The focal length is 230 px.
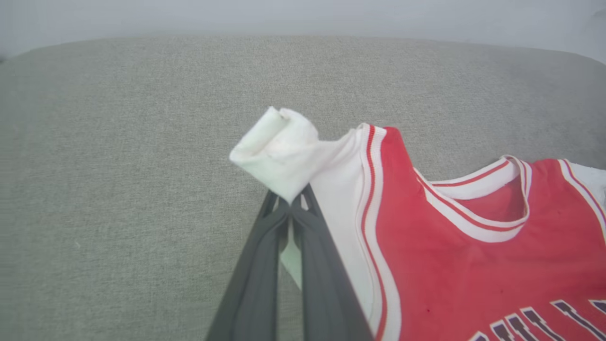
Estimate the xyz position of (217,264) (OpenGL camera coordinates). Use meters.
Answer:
(-0.062, -0.074, -0.168)

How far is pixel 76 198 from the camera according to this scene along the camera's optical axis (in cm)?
18.0

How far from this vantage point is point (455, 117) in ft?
0.866

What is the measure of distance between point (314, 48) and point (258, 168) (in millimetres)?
274

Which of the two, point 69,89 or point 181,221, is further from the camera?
point 69,89

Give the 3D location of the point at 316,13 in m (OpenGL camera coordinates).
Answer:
(0.030, 0.291, -0.445)

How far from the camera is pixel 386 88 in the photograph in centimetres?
27.7

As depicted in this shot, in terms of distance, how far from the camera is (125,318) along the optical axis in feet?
0.485

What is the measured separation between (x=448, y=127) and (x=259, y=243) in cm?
26.4

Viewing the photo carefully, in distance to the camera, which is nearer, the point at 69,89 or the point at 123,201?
the point at 123,201

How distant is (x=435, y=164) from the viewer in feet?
0.752

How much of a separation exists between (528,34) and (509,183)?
59.5 cm

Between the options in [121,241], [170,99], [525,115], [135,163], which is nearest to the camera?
[121,241]

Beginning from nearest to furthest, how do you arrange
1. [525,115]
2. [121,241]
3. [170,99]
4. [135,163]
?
[121,241], [135,163], [170,99], [525,115]

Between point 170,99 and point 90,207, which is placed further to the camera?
point 170,99

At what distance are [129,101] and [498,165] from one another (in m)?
0.386

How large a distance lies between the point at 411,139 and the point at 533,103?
0.219 metres

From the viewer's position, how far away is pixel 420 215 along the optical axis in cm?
19.1

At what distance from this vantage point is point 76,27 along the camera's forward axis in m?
0.397

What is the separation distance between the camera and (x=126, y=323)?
14.7 centimetres

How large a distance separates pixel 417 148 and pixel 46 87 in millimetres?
406

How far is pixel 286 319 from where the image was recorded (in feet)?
0.493

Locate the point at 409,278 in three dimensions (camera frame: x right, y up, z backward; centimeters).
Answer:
(7.9, -8.4, -16.7)
